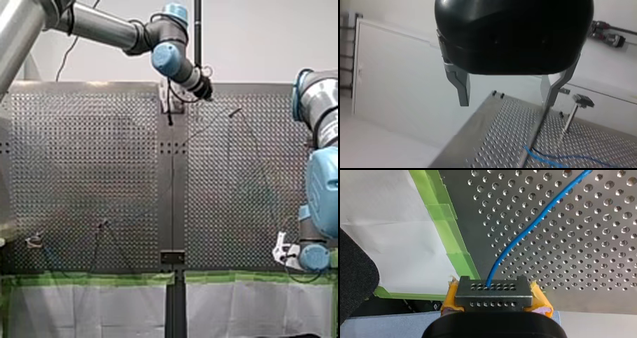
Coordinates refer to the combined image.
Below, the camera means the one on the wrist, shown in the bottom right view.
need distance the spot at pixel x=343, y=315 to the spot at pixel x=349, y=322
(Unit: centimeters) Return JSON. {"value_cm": 7.2}
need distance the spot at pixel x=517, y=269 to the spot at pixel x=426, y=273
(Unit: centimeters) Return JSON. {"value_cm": 19.4}
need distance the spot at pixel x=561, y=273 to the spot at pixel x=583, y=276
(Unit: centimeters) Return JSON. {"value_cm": 3.2}
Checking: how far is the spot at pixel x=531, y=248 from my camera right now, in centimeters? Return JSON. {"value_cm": 31.1}
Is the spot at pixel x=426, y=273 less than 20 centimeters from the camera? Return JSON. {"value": false}
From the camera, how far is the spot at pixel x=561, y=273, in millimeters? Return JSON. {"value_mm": 330}
